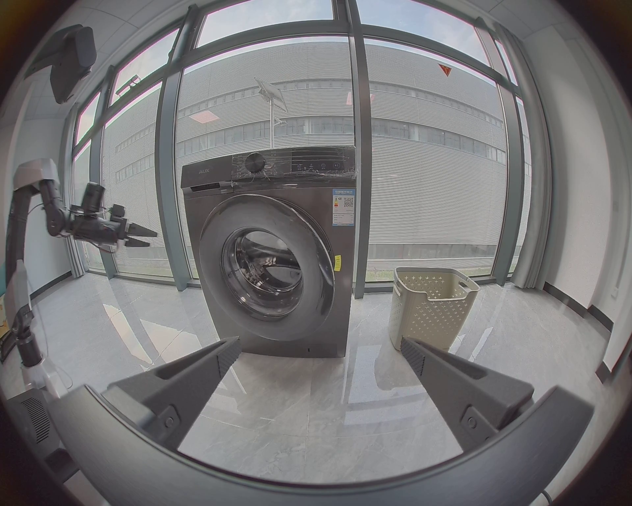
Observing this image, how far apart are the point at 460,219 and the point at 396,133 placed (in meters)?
0.77

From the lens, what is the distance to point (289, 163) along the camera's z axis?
44.6 cm

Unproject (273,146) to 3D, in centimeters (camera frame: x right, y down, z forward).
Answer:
(-27.9, -69.7, 99.8)

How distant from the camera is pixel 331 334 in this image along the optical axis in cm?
63.6

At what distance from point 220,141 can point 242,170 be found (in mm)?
890

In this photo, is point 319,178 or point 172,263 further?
point 172,263

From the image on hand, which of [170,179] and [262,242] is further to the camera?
[170,179]

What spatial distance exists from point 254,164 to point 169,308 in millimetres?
1238

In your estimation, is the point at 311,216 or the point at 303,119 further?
the point at 303,119

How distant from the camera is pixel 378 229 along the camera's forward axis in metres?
1.08

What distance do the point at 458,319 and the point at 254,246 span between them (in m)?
0.90

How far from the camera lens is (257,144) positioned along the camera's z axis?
99.5 centimetres

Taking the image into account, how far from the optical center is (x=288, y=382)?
1.898 ft

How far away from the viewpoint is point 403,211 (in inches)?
41.07

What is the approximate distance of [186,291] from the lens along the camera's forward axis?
4.003 feet

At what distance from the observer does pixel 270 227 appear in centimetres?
44.8

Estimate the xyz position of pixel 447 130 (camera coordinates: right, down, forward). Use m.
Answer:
(0.897, -0.840, 0.834)
